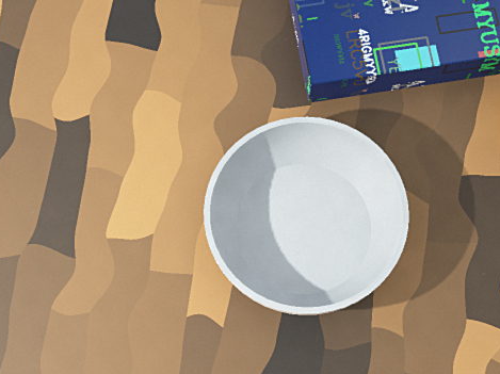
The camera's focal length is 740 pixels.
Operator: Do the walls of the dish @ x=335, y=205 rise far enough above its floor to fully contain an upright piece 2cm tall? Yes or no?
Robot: Yes.
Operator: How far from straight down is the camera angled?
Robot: 19 deg.
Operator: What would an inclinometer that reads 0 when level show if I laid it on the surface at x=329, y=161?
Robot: 50 deg.
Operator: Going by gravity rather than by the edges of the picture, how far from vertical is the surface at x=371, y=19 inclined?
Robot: 90 deg.
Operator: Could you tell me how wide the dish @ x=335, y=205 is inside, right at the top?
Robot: 12cm.
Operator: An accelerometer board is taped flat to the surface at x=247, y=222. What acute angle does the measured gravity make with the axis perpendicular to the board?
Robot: 0 deg.
